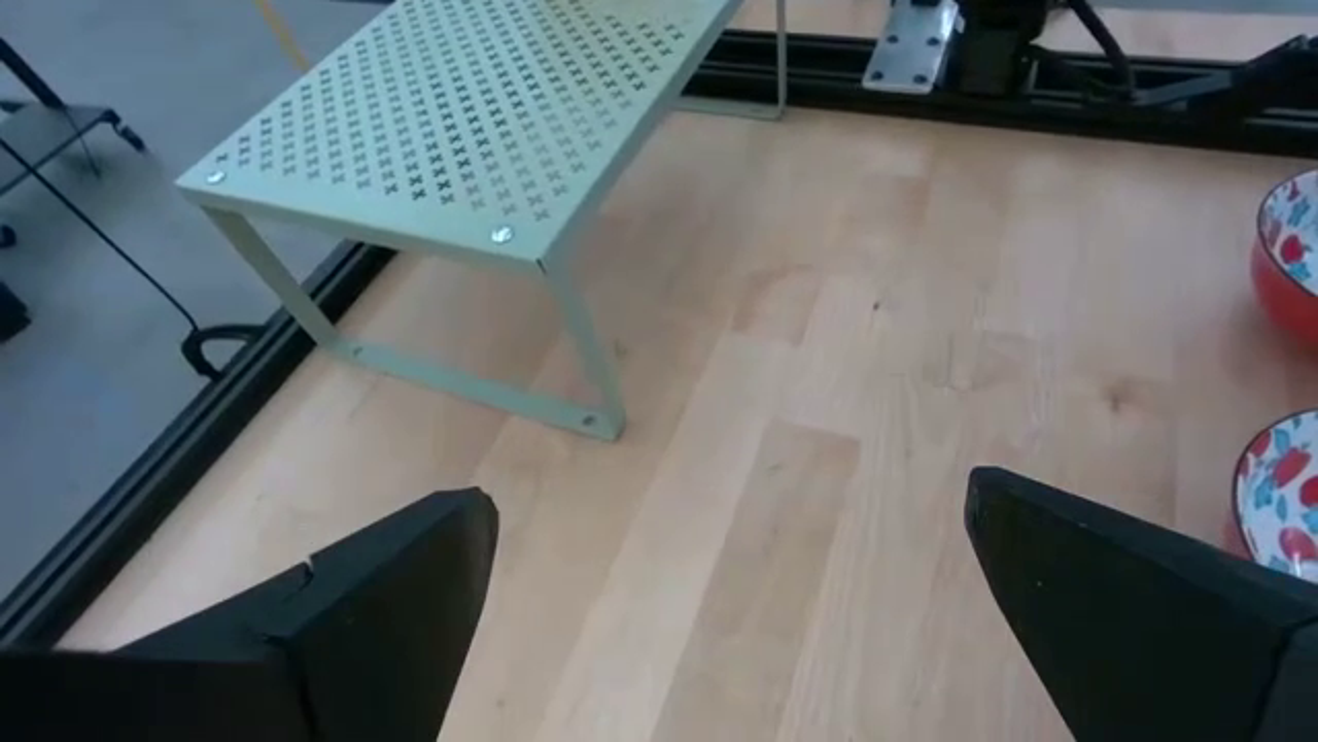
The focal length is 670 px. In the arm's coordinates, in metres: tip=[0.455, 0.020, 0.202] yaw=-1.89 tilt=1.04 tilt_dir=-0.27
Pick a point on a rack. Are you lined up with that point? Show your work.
Rack: pixel (462, 135)
Spot straight below the gripper: below the image
Offset right in the image ≈ -0.112 m
Offset up in the image ≈ 0.233 m
Image right, in the arm's axes = (cos(yaw), sin(yaw)) = (cos(-1.89), sin(-1.89)) = (-0.314, -0.949)
Image up, in the arm's axes = (-sin(yaw), cos(yaw)) = (0.949, -0.314)
Move = offset right × image right + offset up × image up = -0.112 × (-0.314, -0.949) + 0.233 × (0.949, -0.314) = (0.256, 0.033) m
Target = tip + move = (0.455, 0.020) + (0.256, 0.033) = (0.711, 0.053) m
Distance to move = √(0.256² + 0.033²) = 0.258 m
Lined up (within 0.02 m)? 0.258 ≥ 0.02, so no
